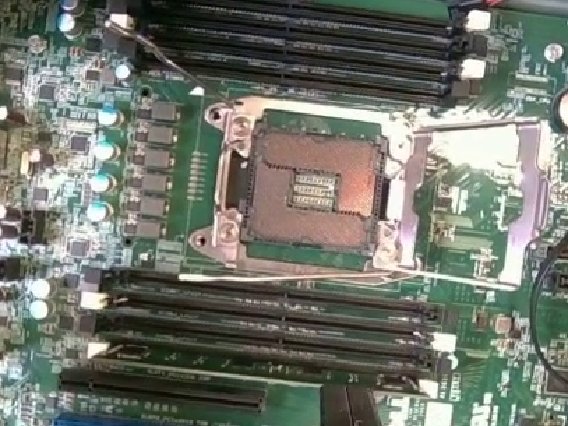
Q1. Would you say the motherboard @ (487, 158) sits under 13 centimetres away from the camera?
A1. Nope

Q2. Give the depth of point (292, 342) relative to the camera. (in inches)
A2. Approx. 9.4 inches

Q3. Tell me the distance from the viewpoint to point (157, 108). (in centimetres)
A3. Approx. 24.2 centimetres

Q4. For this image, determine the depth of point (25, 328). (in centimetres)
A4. Approx. 24.6 centimetres

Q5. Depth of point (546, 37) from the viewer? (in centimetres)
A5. Approx. 24.4 centimetres

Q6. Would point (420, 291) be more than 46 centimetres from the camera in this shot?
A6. Nope

